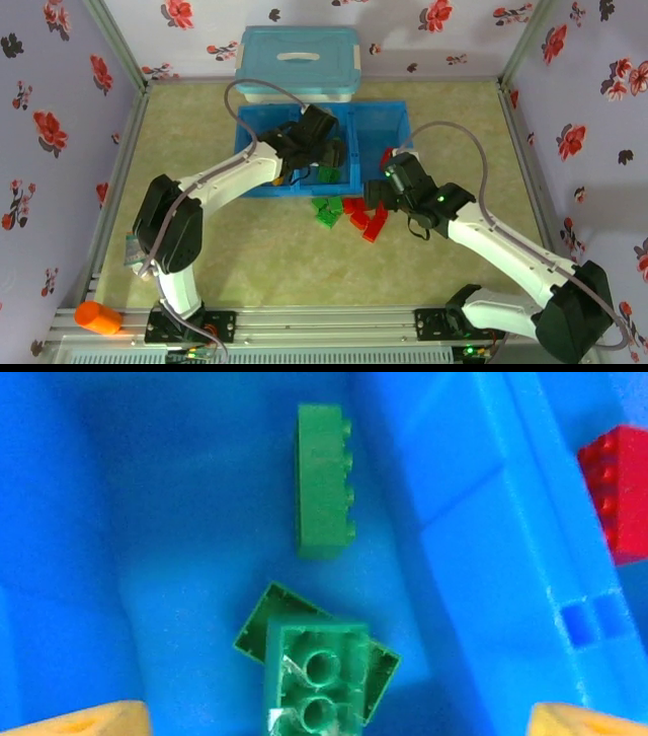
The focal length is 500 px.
Q: Is the studs-up green brick @ 313,712 inside 50 mm of the manipulator's finger tips?
A: No
Q: Depth reading at the flat green brick @ 259,616, in millimetres?
A: 210
Q: Which side of the fingers is the flat green brick @ 259,616 on, and how far over, in millimetres?
A: 34 to the left
